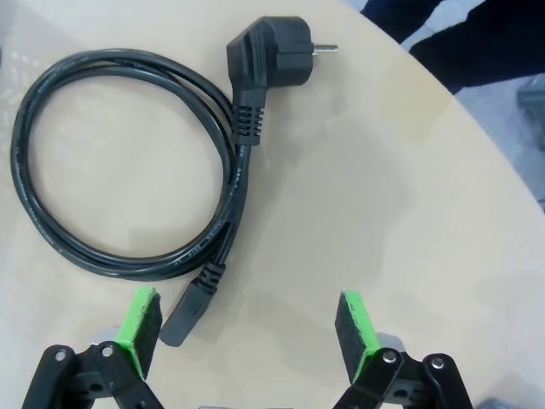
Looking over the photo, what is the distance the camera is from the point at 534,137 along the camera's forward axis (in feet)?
3.36

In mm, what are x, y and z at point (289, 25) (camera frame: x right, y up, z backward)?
(8, 85, -134)

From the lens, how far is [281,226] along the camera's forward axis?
183mm

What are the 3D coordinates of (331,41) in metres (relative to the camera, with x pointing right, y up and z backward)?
(0.034, 0.094, -0.163)

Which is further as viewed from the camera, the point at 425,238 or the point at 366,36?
the point at 425,238

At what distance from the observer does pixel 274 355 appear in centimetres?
20.0

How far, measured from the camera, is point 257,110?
14.9 cm

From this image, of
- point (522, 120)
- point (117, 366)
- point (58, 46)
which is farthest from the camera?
point (522, 120)

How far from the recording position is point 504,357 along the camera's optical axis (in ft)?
0.70

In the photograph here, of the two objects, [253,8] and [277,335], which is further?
[277,335]

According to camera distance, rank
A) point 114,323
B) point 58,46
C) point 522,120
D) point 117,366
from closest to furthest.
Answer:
point 117,366
point 58,46
point 114,323
point 522,120

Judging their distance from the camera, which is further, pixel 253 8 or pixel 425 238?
pixel 425 238

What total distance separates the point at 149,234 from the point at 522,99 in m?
1.43

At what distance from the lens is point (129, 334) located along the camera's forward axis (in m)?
0.09

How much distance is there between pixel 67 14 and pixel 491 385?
47.1cm

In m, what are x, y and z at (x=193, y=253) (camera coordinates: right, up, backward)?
(-0.044, -0.027, -0.172)

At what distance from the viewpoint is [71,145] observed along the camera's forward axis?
17.0 cm

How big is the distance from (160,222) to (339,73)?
136 millimetres

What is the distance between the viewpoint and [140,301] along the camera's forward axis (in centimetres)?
11.3

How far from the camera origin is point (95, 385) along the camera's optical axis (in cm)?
8.0

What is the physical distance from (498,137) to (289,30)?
1.29 m

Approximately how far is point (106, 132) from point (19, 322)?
0.604 feet

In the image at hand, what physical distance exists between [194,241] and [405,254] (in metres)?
0.13
